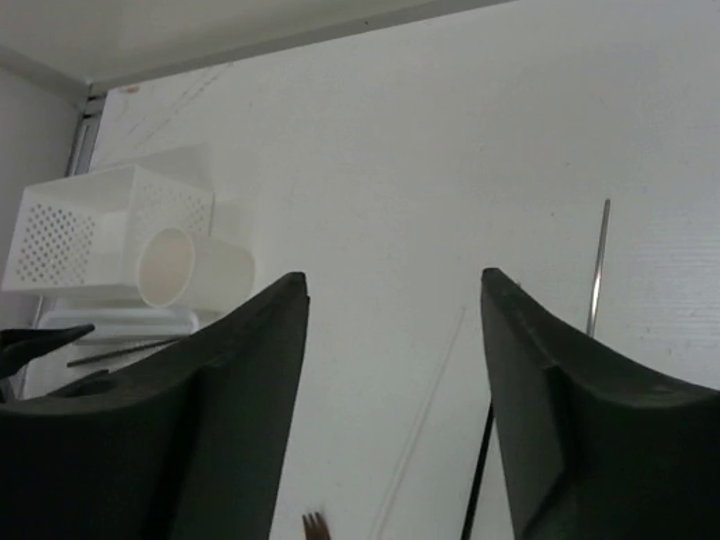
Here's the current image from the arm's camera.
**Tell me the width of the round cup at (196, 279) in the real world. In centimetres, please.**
7

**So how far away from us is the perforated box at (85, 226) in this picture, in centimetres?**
68

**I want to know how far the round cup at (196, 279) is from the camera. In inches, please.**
19

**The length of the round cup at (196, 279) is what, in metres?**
0.11

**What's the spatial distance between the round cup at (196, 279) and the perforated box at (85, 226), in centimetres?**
29

